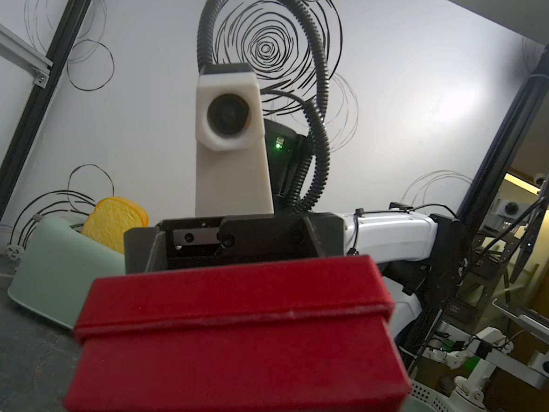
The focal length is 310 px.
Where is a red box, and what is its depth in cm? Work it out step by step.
Location: (243, 402)
Opposite edges: (65, 397), (404, 370)
Size in pixels = sqrt((404 - 65)**2 + (397 - 370)**2) = 340 px
Actual size ~ 8.5 cm
Distance from the camera = focal length * actual size / size in pixels = 310 * 8.5 / 340 = 7.8 cm
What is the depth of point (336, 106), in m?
0.710
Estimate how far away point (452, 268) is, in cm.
42.6
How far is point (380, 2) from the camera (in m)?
0.691
